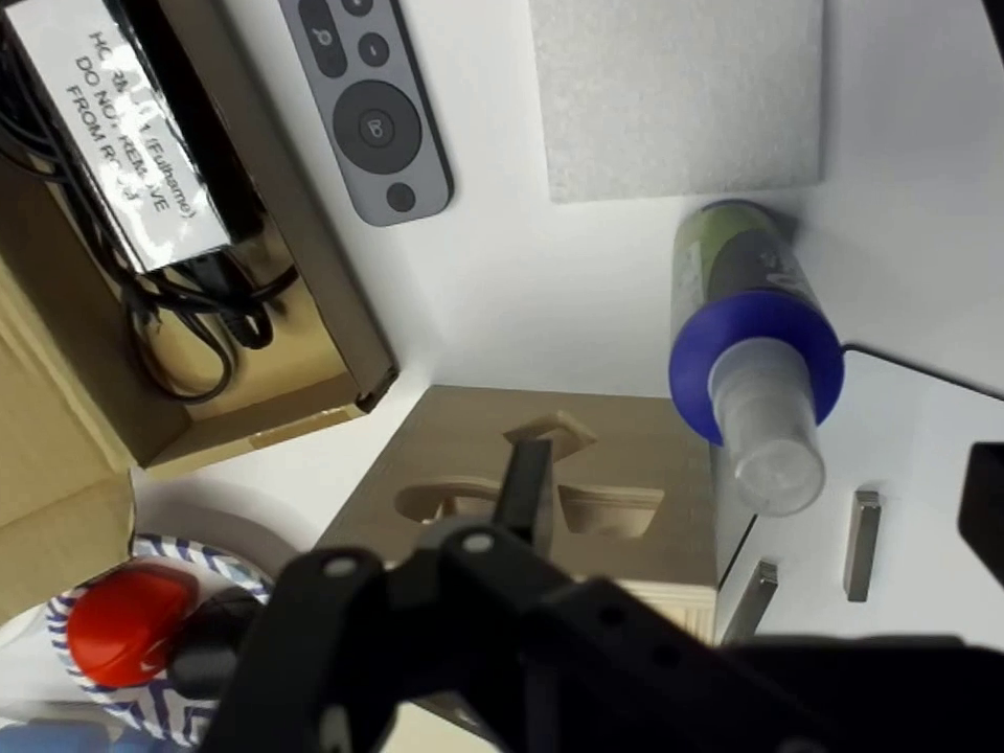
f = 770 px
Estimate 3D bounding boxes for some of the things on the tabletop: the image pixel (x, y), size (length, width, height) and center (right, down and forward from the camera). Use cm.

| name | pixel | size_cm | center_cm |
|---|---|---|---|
| blue spray bottle | [756, 365] | [4.7, 3.8, 19.0] | [7.9, -2.5, 24.9] |

